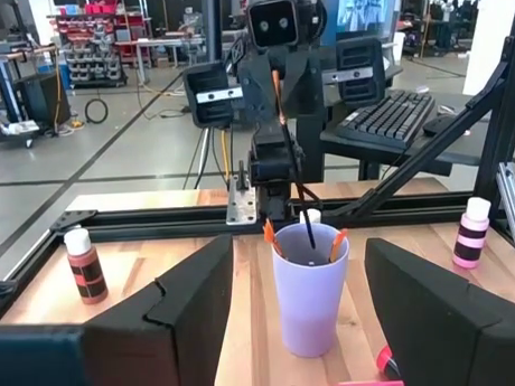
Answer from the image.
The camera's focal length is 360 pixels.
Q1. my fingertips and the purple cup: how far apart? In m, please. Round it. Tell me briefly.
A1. 0.24 m from the fingertips.

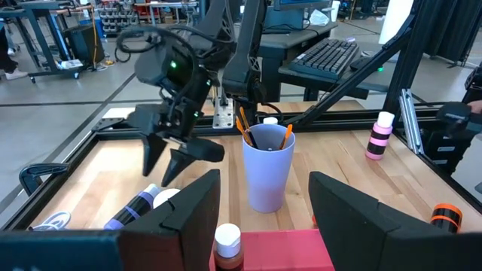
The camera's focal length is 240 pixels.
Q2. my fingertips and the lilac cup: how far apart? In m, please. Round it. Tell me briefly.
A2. 0.23 m from the fingertips.

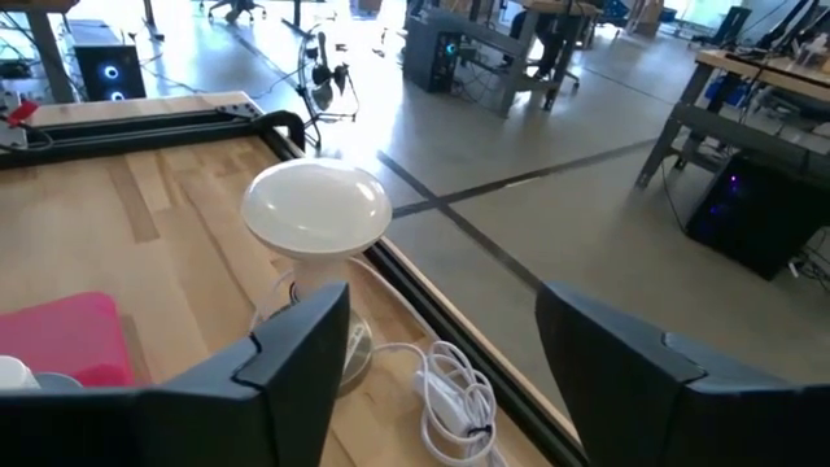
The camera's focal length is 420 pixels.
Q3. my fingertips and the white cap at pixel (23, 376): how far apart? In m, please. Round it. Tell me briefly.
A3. 0.16 m from the fingertips.

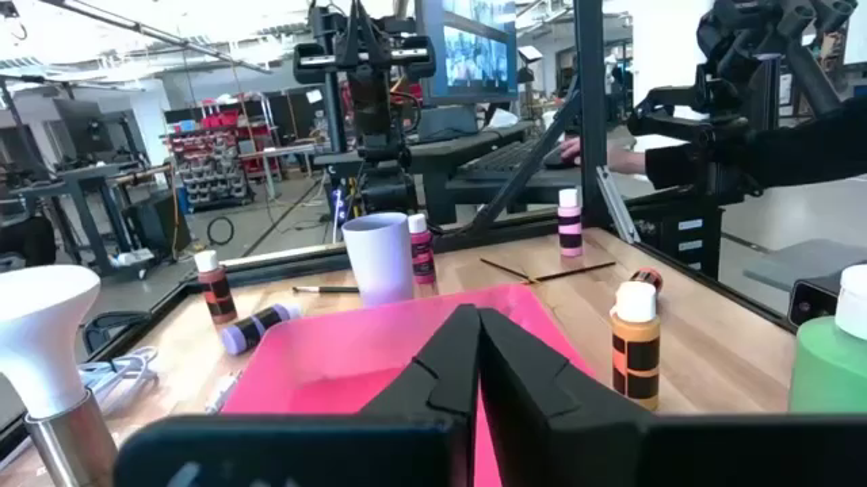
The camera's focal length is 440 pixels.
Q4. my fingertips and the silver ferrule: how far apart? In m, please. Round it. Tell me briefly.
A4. 0.35 m from the fingertips.

